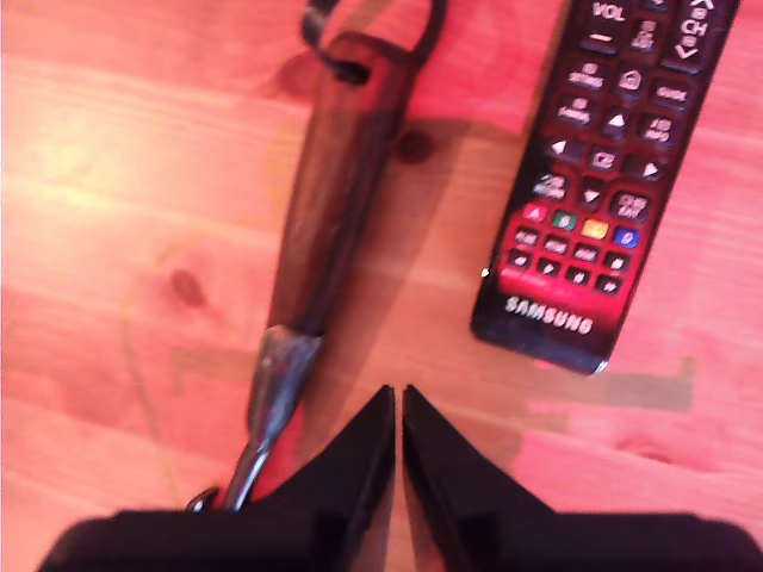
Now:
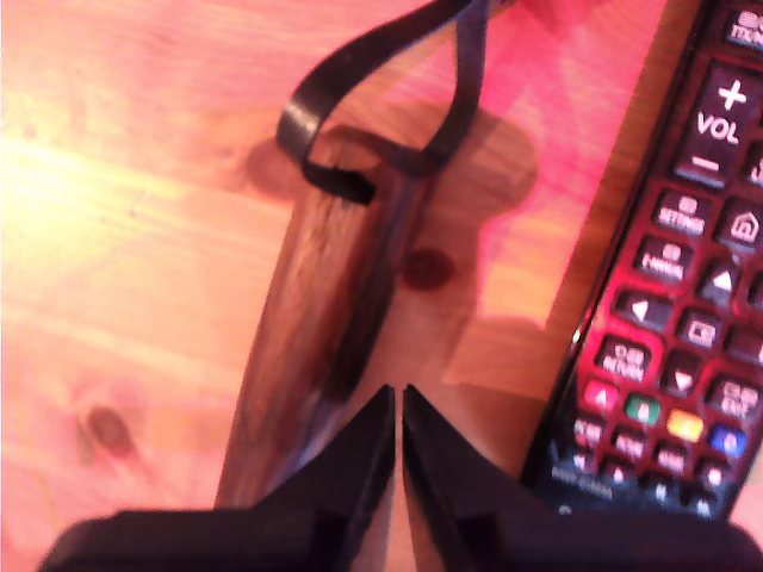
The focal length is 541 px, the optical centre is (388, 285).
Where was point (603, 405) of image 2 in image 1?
[536, 220]
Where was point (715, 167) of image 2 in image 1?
[608, 39]
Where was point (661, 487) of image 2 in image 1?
[580, 275]
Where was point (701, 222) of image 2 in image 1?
[600, 80]
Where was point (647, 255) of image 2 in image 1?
[563, 107]
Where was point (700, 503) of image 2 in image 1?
[608, 284]
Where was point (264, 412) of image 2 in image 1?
[299, 244]
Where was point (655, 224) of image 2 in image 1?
[567, 85]
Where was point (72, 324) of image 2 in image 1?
[155, 208]
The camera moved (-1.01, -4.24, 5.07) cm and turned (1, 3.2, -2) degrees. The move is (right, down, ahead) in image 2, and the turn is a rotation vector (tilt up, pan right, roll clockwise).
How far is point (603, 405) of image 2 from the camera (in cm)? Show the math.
Same point in image 1: (536, 220)
Lens distortion: small
Without the rotation = (536, 220) rotated by (-1, -3.2, 2) degrees = (506, 235)
Disparity in y = 235 - 405 = -170 px
Pixels from centre = 235 - 285 = -50 px
Depth = (focal length * move down - pixels from centre * move ahead) / disparity = (541 * (-4.24) - (-50) * 5.07) / (-170) = (-2293.84 - (-253.5)) / (-170) = -2040.34 / (-170) = 12.0 cm
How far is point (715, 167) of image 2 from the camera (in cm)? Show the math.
Same point in image 1: (608, 39)
Lens distortion: small
Without the rotation = (608, 39) rotated by (-1, -3.2, 2) degrees = (580, 62)
Disparity in x = 580 - 715 = -135 px
Pixels from centre = 580 - 388 = 192 px
Depth = (focal length * move right - pixels from centre * move ahead) / disparity = (541 * (-1.01) - 192 * 5.07) / (-135) = (-546.41 - 973.44) / (-135) = -1519.85 / (-135) = 11.3 cm
